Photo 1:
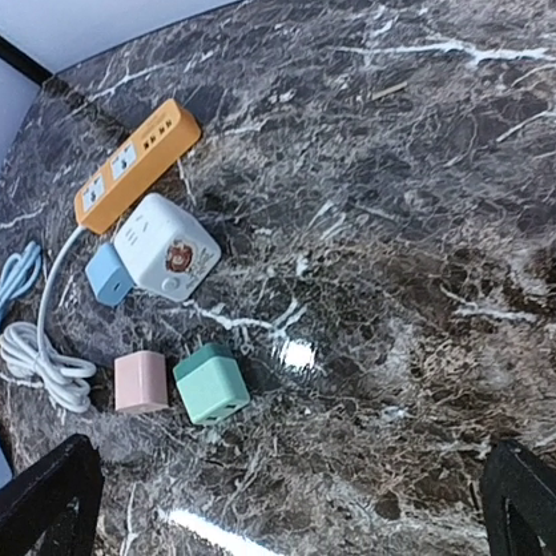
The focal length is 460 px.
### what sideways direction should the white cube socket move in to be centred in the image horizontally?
Right

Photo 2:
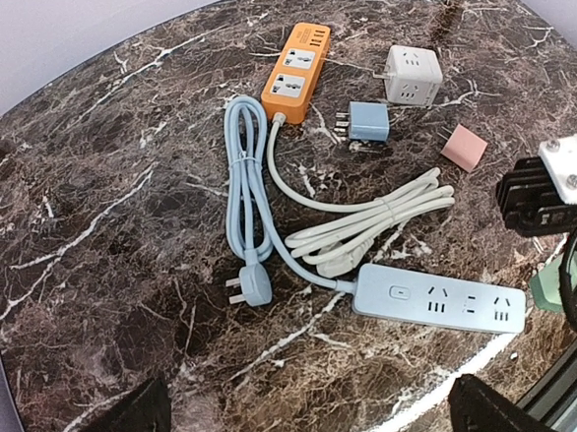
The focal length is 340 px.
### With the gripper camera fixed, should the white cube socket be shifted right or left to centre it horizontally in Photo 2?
Left

